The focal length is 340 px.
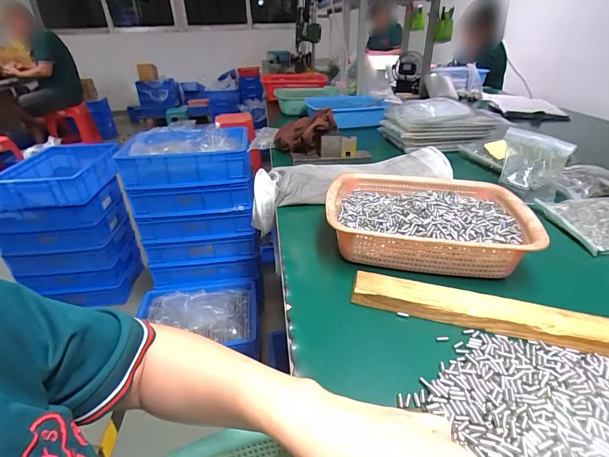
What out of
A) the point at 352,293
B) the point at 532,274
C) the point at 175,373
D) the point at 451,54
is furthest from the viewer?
the point at 451,54

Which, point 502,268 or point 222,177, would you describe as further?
point 222,177

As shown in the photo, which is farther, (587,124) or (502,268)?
(587,124)

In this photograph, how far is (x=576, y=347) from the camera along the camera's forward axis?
1.154 ft

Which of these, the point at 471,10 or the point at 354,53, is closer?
the point at 471,10

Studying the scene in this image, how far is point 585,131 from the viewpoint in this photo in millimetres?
1060

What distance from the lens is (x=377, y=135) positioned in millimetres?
1115

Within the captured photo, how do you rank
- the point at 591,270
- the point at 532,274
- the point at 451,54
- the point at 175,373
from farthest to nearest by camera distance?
the point at 451,54 → the point at 532,274 → the point at 591,270 → the point at 175,373

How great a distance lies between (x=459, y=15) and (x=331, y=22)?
778 mm

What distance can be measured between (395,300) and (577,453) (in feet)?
0.638

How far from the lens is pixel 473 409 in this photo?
11.38 inches

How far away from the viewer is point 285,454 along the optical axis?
36.1 centimetres

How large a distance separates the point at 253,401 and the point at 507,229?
41.2 centimetres

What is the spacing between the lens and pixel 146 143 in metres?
1.079

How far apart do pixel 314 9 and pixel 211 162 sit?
1388 mm

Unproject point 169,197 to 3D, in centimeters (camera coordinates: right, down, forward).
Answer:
(-41.7, -9.7, 103.5)

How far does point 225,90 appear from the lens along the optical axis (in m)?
2.682

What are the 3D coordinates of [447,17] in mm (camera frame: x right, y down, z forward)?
(561, -828, 1315)

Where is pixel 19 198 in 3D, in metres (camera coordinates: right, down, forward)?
(-0.906, -0.094, 1.067)

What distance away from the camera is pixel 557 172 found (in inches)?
26.51

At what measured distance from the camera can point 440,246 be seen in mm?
424

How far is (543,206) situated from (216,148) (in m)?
0.832

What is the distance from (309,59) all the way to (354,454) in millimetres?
2216
